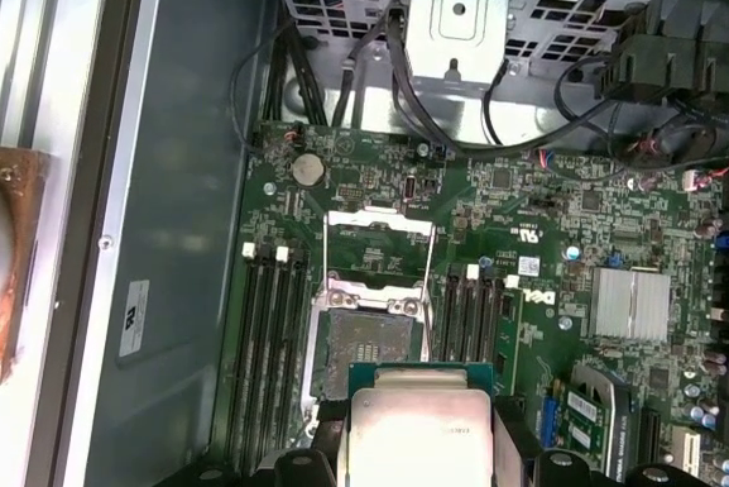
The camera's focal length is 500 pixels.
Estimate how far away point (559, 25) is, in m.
0.29
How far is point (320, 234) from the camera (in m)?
0.32
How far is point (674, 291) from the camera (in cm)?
31.3
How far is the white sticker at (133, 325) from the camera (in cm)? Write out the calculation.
Actual span ~ 3.0 cm
Opposite edges: (129, 353), (140, 281)
Apparent span = sqrt((140 - 129)**2 + (353 - 281)**2) = 73 px
Depth = focal length * actual span / apparent span = 500 * 3.0 / 73 = 20.5 cm
